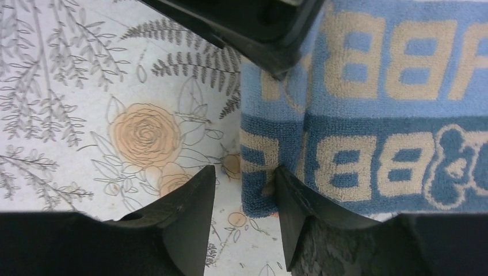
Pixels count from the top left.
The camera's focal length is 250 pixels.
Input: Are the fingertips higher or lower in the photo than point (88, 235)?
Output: Higher.
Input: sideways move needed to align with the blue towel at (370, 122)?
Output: Right: 72 millimetres.
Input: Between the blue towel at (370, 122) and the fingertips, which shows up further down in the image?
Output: The fingertips.
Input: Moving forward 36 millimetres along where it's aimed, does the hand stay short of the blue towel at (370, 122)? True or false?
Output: False.
